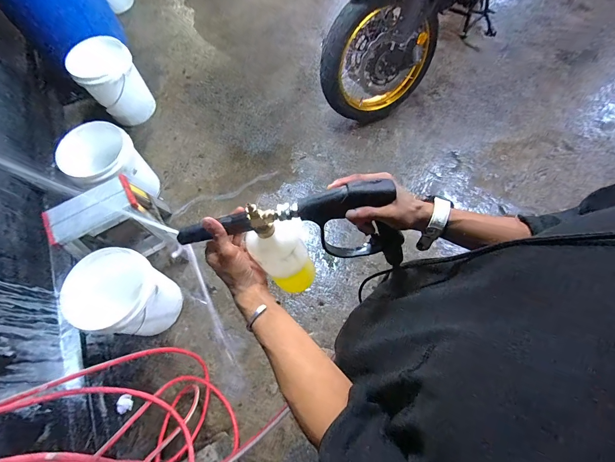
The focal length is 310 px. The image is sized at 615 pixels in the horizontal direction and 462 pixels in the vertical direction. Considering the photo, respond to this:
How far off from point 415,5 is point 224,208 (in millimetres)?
1277

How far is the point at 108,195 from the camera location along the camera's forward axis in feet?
3.755

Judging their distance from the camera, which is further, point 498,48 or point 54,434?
point 498,48

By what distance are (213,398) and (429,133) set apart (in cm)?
165.9

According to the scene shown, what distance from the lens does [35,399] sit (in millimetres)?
725

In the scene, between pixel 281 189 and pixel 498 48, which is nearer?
pixel 281 189

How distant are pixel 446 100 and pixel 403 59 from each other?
475 millimetres

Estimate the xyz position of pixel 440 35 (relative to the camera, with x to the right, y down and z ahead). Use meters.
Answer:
(0.805, -1.183, 1.872)

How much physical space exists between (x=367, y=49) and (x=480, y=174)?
83.4cm

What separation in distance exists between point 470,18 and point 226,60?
5.088 ft

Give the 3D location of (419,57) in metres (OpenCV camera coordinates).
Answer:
(0.543, -0.837, 1.497)

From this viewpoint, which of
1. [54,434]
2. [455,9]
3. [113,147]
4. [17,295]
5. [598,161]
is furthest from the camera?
[455,9]

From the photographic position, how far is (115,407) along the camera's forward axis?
4.003ft

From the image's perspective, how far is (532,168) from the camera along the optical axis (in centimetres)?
157.3

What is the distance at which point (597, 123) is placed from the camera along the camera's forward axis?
1638mm

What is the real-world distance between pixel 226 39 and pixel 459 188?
5.860 feet

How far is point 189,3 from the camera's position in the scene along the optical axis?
2263 millimetres

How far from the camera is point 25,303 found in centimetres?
119.8

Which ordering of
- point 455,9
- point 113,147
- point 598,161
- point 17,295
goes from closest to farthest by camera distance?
point 17,295, point 113,147, point 598,161, point 455,9

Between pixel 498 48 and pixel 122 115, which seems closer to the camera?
pixel 122 115

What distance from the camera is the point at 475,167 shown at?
1.593 meters

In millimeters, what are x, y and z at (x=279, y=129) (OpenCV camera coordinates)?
(-162, -572, 1753)

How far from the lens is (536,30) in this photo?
1913 mm
